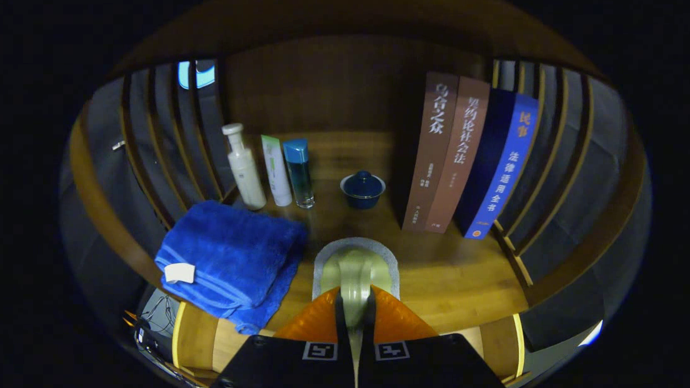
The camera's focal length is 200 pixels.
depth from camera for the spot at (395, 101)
Approx. 33.8 centimetres.
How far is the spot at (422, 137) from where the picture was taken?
Approx. 22.0 centimetres.
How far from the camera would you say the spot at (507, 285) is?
Approx. 19.9 centimetres.
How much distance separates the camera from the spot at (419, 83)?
Approx. 30.8 centimetres.
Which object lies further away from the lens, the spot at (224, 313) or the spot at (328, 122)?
The spot at (328, 122).
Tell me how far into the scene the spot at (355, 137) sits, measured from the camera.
Approx. 39.0 centimetres.
